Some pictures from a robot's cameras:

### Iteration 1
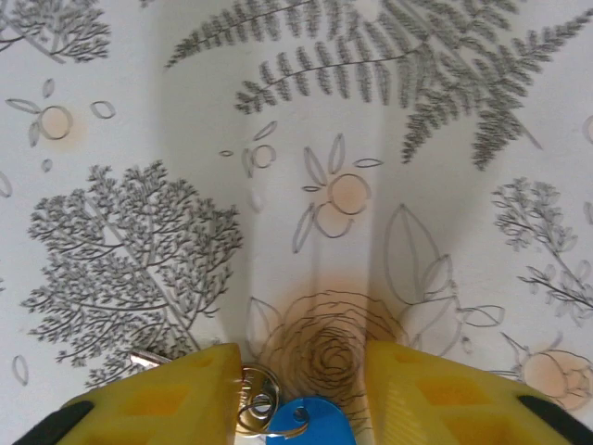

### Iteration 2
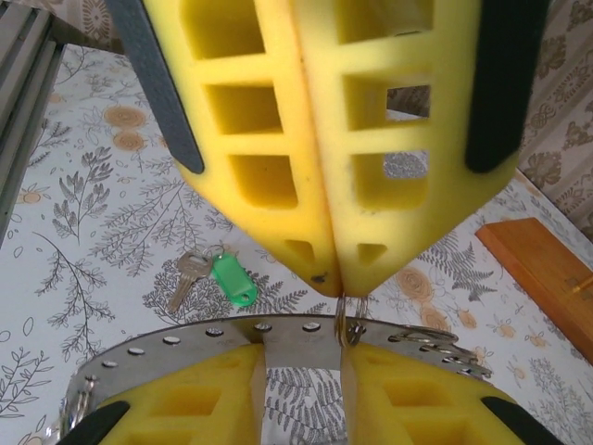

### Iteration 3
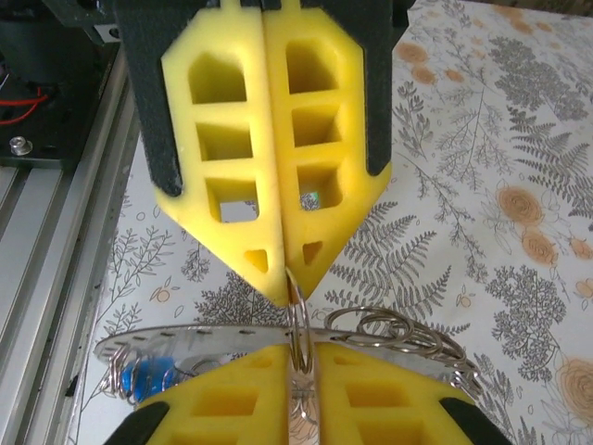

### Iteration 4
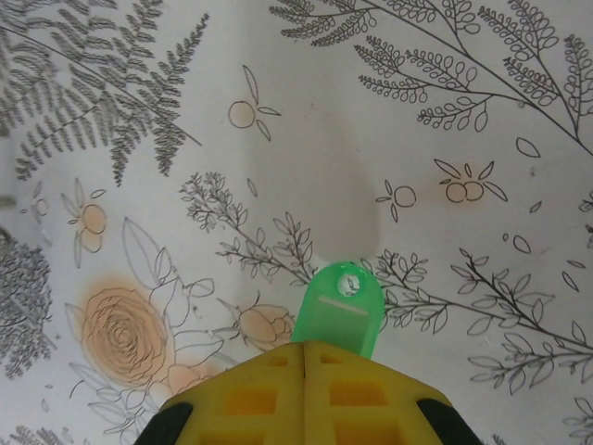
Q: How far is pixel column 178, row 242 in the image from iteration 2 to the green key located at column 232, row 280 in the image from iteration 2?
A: ~2.1 in.
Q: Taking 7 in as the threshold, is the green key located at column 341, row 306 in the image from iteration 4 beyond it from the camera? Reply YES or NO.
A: NO.
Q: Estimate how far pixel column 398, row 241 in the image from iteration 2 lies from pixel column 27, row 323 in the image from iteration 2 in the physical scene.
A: ~9.3 in.
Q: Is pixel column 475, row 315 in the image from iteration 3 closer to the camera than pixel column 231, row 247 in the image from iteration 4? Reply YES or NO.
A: NO.
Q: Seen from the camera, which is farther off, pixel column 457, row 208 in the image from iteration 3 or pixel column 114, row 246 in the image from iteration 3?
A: Pixel column 457, row 208 in the image from iteration 3.
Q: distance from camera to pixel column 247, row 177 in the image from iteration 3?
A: ~3.0 in.
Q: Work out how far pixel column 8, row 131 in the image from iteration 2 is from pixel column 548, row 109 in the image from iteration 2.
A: ~29.7 in.
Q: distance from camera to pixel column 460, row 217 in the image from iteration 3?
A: ~11.5 in.
